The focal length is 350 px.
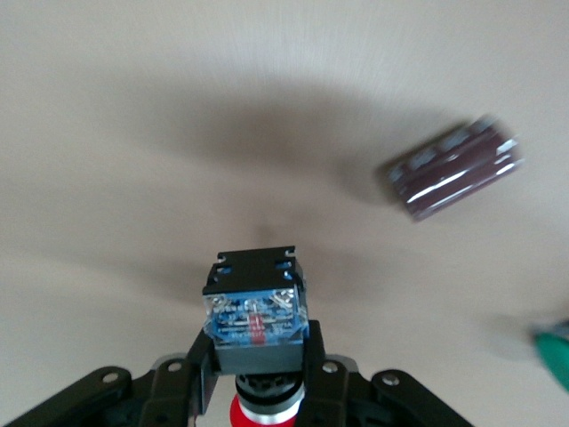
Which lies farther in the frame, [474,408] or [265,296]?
[474,408]

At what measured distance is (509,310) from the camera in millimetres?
205

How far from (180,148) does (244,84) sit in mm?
46

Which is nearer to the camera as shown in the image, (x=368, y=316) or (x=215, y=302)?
(x=215, y=302)

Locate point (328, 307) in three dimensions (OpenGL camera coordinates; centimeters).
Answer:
(2.5, -5.6, -20.8)

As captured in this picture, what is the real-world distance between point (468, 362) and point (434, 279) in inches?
2.69

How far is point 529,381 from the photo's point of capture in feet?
0.73

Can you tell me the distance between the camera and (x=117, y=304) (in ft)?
0.70

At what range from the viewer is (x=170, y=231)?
0.19m

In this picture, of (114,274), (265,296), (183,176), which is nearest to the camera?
(265,296)

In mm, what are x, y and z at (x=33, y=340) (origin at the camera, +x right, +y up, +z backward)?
(-167, -83, -224)

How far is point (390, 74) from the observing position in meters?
0.16

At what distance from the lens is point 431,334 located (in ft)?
0.70

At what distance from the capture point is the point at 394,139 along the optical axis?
172 millimetres

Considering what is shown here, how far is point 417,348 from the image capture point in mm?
217

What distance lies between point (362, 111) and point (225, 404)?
21.2 cm

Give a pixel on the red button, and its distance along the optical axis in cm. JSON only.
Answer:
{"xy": [258, 311], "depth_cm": 13.1}

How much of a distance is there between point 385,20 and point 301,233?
111mm
